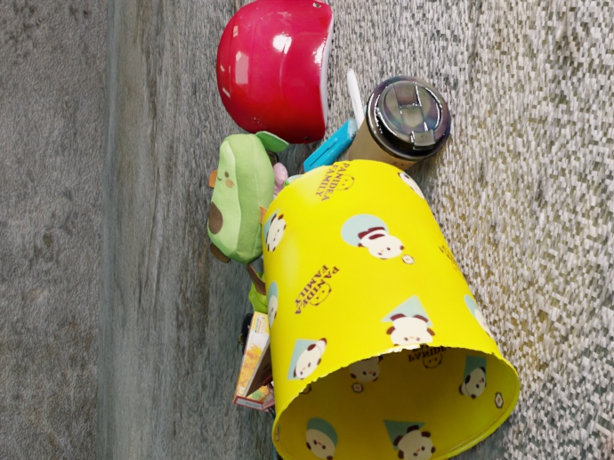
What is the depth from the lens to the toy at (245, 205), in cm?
120.3
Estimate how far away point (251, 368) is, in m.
1.185
